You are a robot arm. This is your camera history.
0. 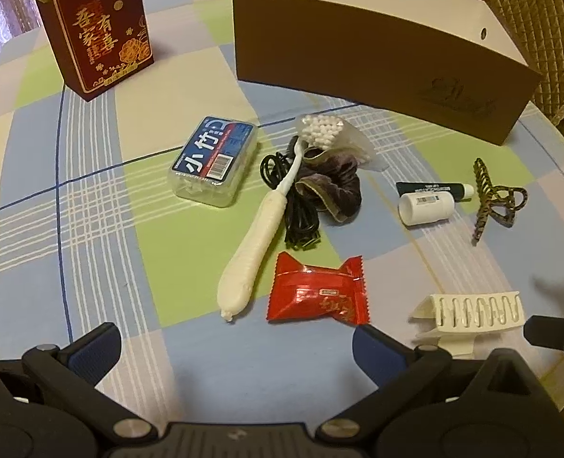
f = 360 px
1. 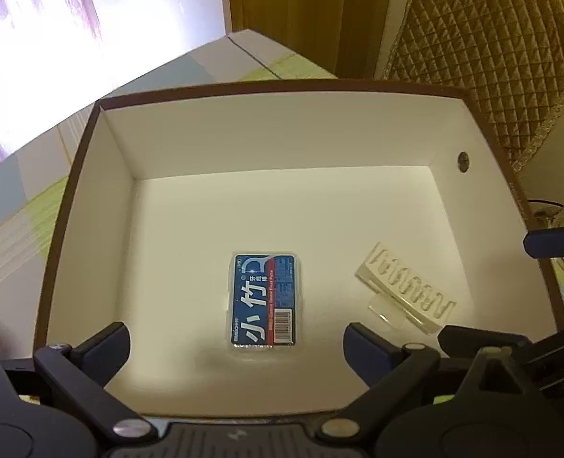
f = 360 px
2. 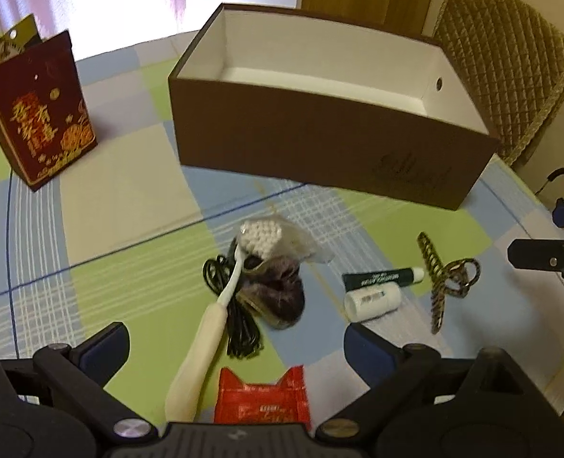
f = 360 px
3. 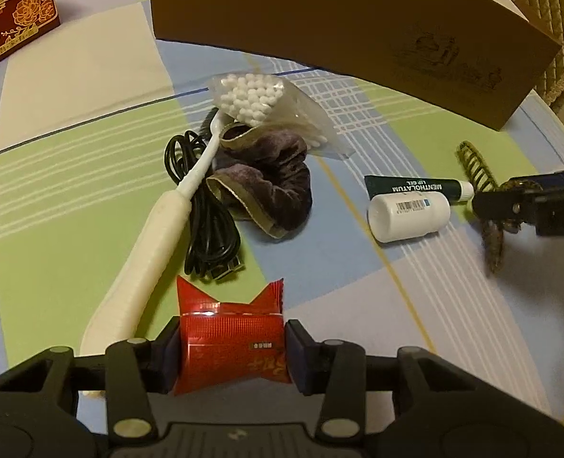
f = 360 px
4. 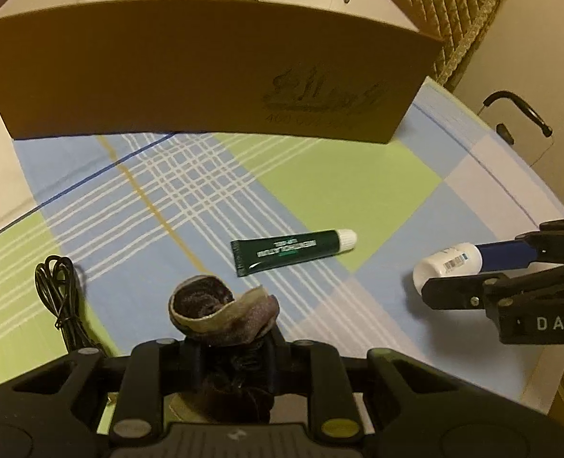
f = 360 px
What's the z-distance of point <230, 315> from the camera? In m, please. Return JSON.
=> {"estimate_m": 0.114}
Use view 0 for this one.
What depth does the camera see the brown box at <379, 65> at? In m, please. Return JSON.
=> {"estimate_m": 0.339}
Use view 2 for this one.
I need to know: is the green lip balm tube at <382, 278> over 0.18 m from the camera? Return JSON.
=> {"estimate": true}
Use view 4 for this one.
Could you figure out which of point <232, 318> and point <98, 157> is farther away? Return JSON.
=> {"estimate": "point <98, 157>"}
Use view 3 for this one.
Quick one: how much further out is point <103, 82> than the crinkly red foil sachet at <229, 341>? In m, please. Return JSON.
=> {"estimate_m": 0.108}
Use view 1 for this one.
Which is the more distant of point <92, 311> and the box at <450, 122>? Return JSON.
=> {"estimate": "box at <450, 122>"}
